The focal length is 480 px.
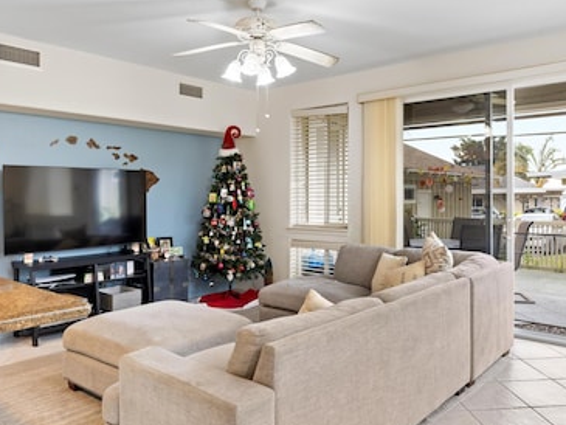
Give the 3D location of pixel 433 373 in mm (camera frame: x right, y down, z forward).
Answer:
(862, 906, 2765)

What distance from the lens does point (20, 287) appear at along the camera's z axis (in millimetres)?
1489

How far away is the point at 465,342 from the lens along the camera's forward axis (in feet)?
10.2

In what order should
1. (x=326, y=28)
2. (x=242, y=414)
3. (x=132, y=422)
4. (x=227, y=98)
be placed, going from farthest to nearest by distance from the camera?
(x=227, y=98)
(x=326, y=28)
(x=132, y=422)
(x=242, y=414)

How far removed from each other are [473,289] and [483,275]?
229 millimetres

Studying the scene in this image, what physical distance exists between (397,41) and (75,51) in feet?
9.83

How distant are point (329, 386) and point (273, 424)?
329 millimetres

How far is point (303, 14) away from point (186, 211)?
3.25 metres

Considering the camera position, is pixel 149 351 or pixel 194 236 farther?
pixel 194 236

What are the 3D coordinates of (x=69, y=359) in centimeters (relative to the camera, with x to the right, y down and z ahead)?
(-141, 96, 335)

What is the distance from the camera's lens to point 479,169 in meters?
4.48

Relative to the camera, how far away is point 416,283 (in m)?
2.83

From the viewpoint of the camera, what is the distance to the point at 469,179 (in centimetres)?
457

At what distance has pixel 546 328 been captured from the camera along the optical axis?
432 centimetres

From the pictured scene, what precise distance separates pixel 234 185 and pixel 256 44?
2.76 metres

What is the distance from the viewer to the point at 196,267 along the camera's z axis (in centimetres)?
598

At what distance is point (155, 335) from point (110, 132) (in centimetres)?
295

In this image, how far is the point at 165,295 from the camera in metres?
5.34

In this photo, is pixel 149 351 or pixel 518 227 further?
pixel 518 227

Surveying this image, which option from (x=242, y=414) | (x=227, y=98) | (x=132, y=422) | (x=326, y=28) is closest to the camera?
(x=242, y=414)

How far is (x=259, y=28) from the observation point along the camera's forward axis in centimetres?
316

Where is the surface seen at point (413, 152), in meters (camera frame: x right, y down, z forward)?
(1.40, -0.64, 5.01)

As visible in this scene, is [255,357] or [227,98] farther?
[227,98]
